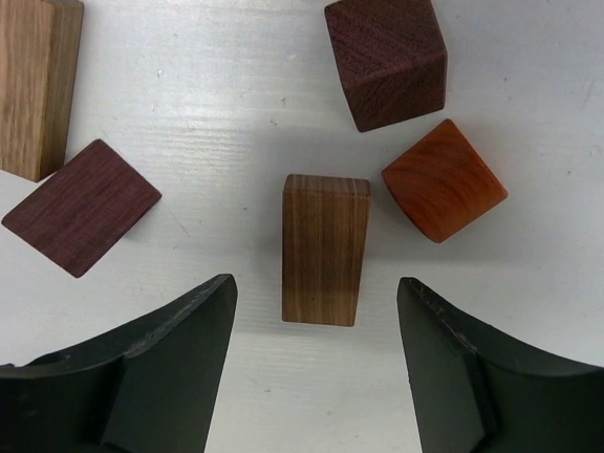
In the image, the sideways direction toward the reddish-orange wooden cube at (446, 182) for the gripper is right.
Moving the reddish-orange wooden cube at (446, 182) over to the striped brown wooden block at (326, 247) requires a horizontal shift in the frame to the left.
